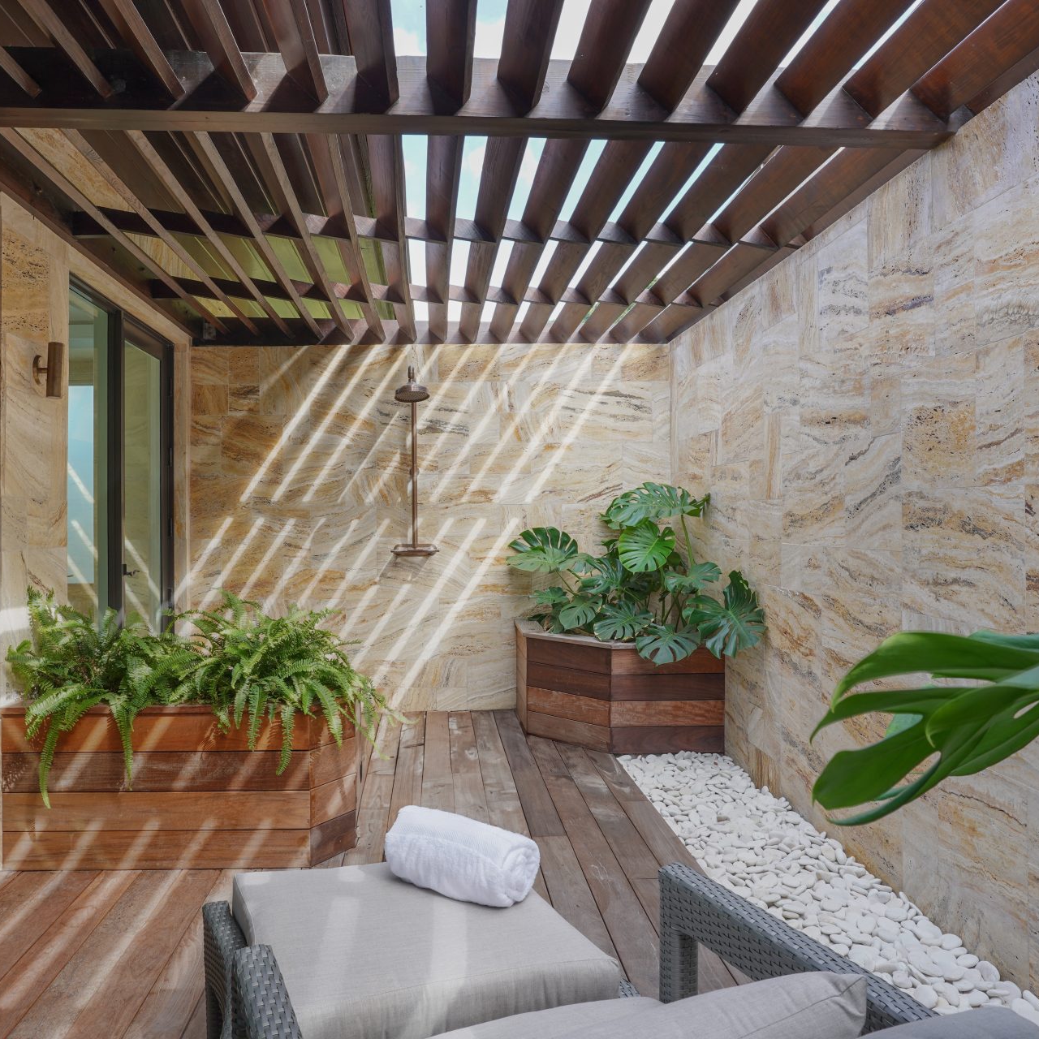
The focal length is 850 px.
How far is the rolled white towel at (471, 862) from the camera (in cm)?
173.0
